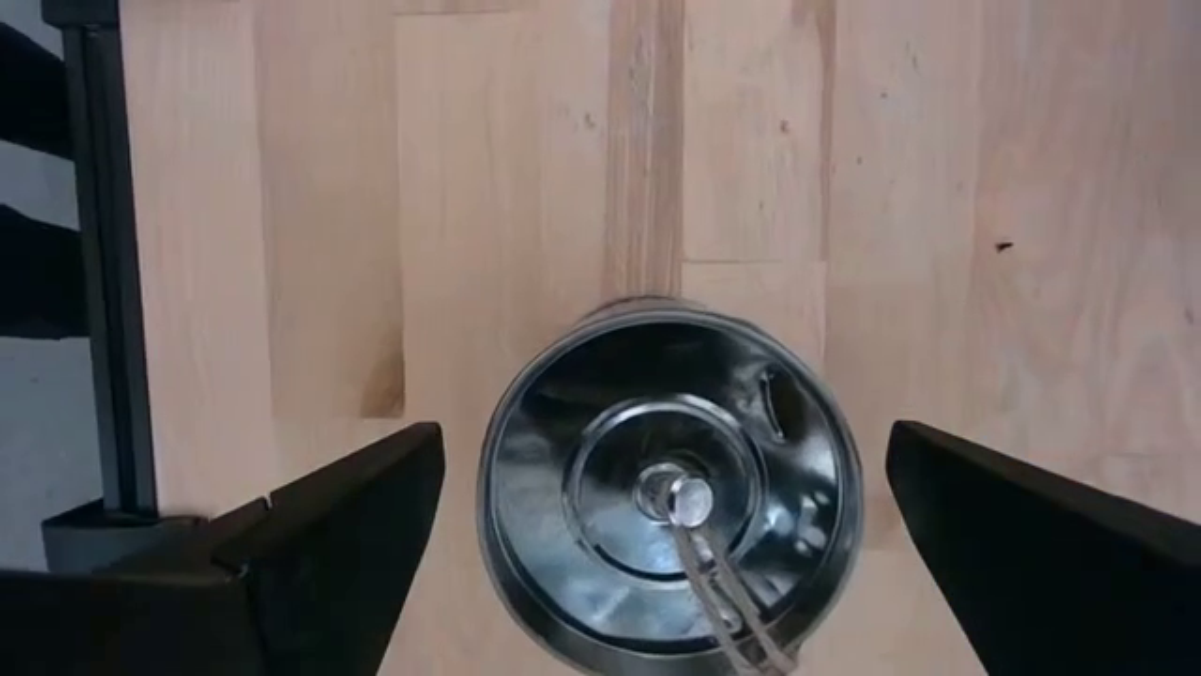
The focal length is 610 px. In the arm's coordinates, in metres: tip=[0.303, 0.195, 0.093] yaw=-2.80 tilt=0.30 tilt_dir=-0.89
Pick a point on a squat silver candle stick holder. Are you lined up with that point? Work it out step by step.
Squat silver candle stick holder: at (668, 492)
Where the gripper would land: (662, 438)
Offset right in the image ≈ 0.001 m
Offset up in the image ≈ -0.010 m
Image right, in the arm's axes = (cos(yaw), sin(yaw)) = (cos(-2.80), sin(-2.80)) = (-0.942, -0.335)
Image up, in the arm's axes = (-sin(yaw), cos(yaw)) = (0.335, -0.942)
Move = offset right × image right + offset up × image up = 0.001 × (-0.942, -0.335) + (-0.010) × (0.335, -0.942) = (-0.004, 0.009) m
New position = tip + move = (0.303, 0.195) + (-0.004, 0.009) = (0.299, 0.204) m
Distance to move = √((-0.004)² + 0.009²) = 0.010 m
Lined up (within 0.02 m)? 0.010 < 0.02, so yes
